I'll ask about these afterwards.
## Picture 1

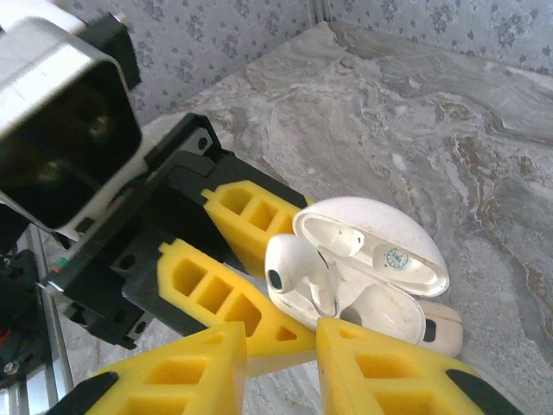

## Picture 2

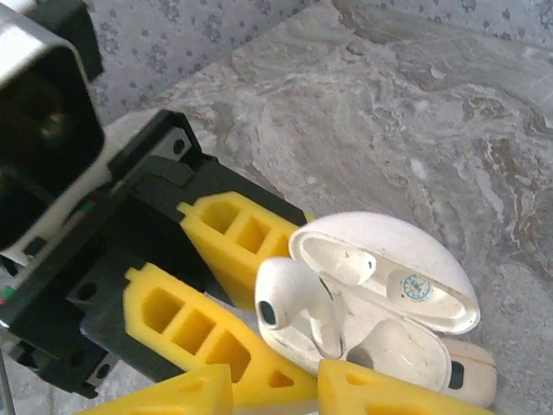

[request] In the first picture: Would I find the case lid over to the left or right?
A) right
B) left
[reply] A
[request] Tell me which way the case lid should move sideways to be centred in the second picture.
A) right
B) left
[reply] B
